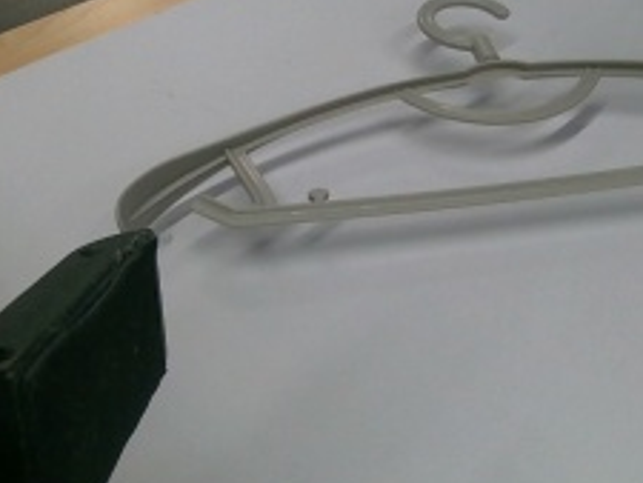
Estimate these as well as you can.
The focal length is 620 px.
Pixel x=481, y=1 closer than pixel x=498, y=338? Reply YES or NO.
NO
Can you tell how far pixel x=455, y=478 is from the camera? Roughly is fine. Don't use digits.
Twenty-two centimetres
the depth at pixel x=370, y=187? Roughly is fine. Don't use digits.
Thirty-three centimetres
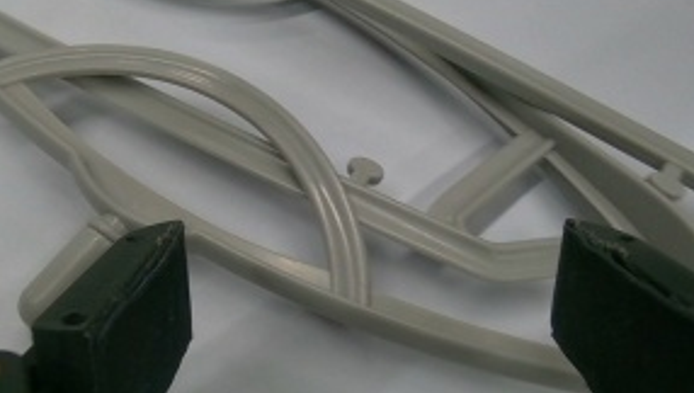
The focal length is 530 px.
Pixel x=171, y=238 closer than pixel x=52, y=64? Reply YES or NO.
YES
Can you tell how far pixel x=54, y=115 is from the camera? Roughly is fine. Don't use digits.
Fourteen centimetres
the depth at pixel x=670, y=110? Roughly is fine. Don't use digits.
Twenty centimetres
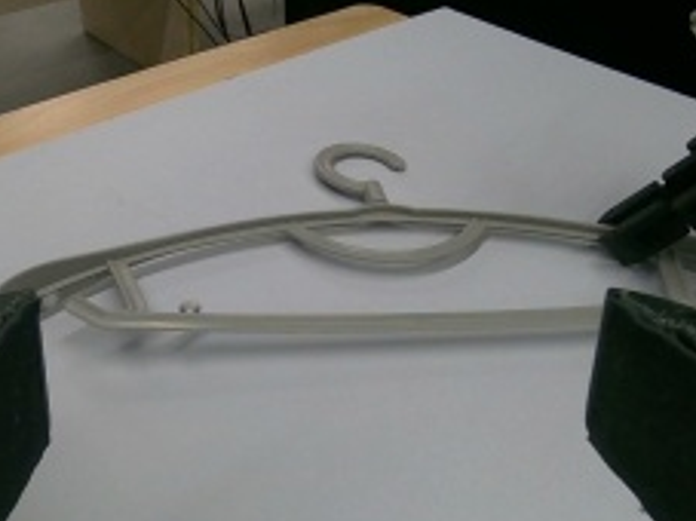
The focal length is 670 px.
Pixel x=4, y=323 closer than pixel x=415, y=157? Reply YES or NO.
YES
Can you tell how far pixel x=225, y=130 is from the camera? Roughly is fine. Don't use digits.
Forty-eight centimetres
the depth at pixel x=4, y=216? Roughly is fine. Don't use digits.
Thirty-eight centimetres
